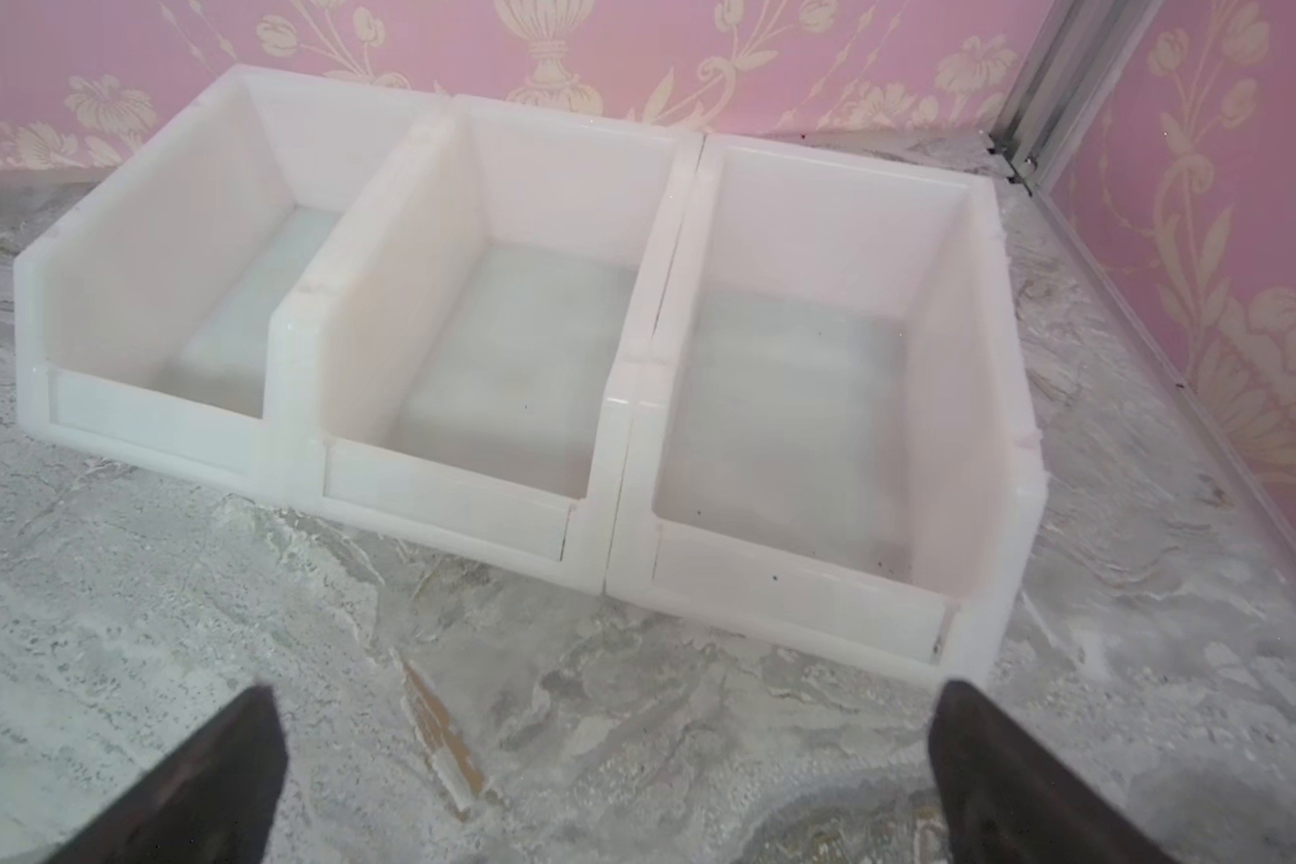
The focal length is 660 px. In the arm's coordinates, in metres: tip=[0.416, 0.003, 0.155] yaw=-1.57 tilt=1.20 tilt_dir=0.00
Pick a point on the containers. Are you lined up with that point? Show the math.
Containers: pixel (451, 504)
Where the gripper would land if lowered straight down: (603, 856)
Offset right in the image ≈ -0.051 m
Offset up in the image ≈ 0.089 m
Image right, in the arm's axes = (cos(yaw), sin(yaw)) = (cos(-1.57), sin(-1.57)) = (0.001, -1.000)
Image up, in the arm's axes = (-sin(yaw), cos(yaw)) = (1.000, 0.001)
Move = offset right × image right + offset up × image up = -0.051 × (0.001, -1.000) + 0.089 × (1.000, 0.001) = (0.089, 0.051) m
Goal = tip + move = (0.416, 0.003) + (0.089, 0.051) = (0.505, 0.054) m
Length of the move = √(0.089² + 0.051²) = 0.103 m
Lined up (within 0.02 m)? 0.103 ≥ 0.02, so no
